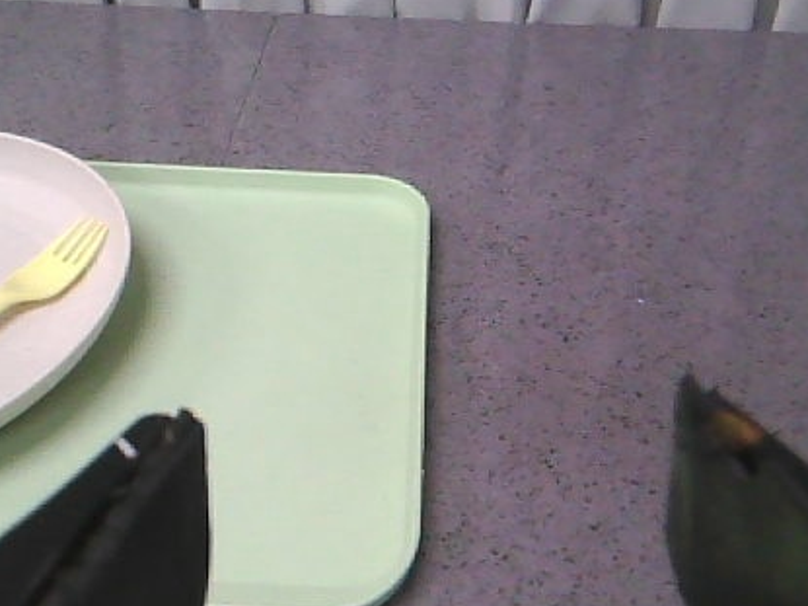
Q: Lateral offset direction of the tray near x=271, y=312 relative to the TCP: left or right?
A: left
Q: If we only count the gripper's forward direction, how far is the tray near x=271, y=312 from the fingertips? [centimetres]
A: ~30.1 centimetres
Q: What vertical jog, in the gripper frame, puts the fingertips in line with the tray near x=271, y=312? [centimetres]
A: 12.8 centimetres down
